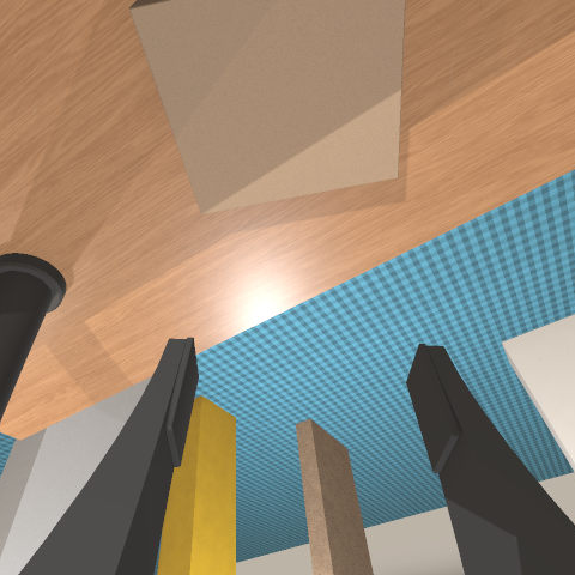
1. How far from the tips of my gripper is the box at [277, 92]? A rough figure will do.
~28 centimetres
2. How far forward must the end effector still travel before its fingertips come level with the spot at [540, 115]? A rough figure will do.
~36 centimetres
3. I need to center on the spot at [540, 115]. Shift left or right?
right
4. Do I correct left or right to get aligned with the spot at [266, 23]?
left
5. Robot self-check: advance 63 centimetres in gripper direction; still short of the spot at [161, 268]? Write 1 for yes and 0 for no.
0
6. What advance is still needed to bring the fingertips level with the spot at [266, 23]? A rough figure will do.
~27 centimetres
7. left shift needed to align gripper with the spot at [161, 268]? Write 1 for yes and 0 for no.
1
